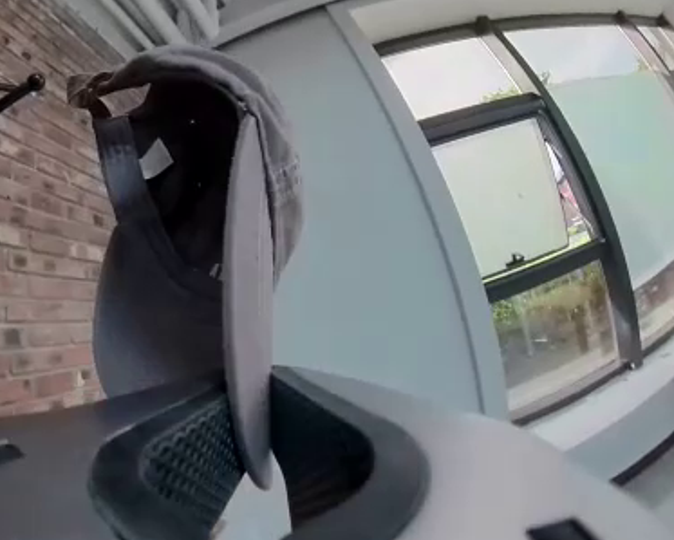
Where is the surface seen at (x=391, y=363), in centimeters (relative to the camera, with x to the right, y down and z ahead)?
(19.9, 33.5, 99.6)

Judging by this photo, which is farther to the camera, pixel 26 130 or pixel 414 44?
pixel 414 44

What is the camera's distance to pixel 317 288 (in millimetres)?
1030

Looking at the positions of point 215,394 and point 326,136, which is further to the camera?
point 326,136

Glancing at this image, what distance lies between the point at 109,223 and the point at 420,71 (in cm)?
179.3

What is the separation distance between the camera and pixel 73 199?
0.54 metres

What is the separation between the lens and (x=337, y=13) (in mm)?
1140

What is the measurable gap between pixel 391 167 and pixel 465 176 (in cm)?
50.7

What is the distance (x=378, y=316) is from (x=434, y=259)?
29.3 cm

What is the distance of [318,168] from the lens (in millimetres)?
1072

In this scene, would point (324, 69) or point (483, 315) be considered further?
point (324, 69)

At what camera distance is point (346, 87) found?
110.4cm

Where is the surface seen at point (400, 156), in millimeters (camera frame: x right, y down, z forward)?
(271, -451, 1066)

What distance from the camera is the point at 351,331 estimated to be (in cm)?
101.2

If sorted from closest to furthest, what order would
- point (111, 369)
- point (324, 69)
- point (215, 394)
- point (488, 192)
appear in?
point (215, 394), point (111, 369), point (324, 69), point (488, 192)

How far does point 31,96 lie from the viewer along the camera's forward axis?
1.196 ft

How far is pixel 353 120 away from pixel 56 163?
1127 mm

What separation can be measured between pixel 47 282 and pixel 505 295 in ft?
5.56

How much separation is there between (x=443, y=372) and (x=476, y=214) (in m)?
0.76

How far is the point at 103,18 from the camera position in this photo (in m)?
0.60

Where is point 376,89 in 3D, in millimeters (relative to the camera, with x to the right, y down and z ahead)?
(215, -801, 1095)

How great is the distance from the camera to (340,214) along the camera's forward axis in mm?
1051

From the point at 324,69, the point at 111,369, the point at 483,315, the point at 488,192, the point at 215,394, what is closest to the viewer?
the point at 215,394
